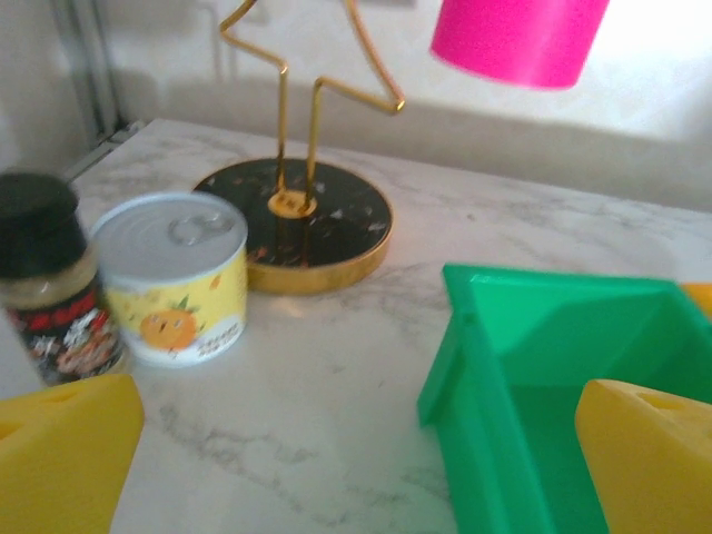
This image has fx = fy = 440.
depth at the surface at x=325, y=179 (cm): 36.4
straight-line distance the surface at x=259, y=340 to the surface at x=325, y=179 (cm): 16.3
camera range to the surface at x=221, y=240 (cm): 22.2
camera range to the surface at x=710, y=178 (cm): 45.6
